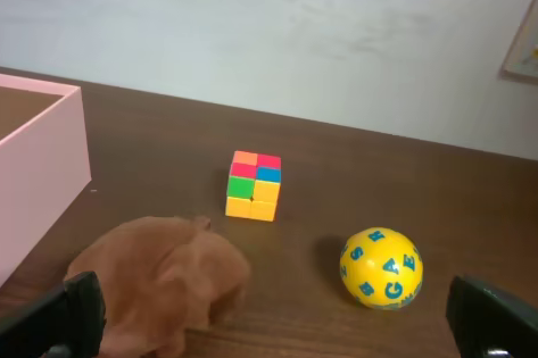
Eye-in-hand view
The ball at 380,261 lies to the gripper's right.
The multicoloured puzzle cube at 254,181 lies to the gripper's left.
Looking down the gripper's axis, the fingertips are behind the ball at 380,261 by 14.5cm.
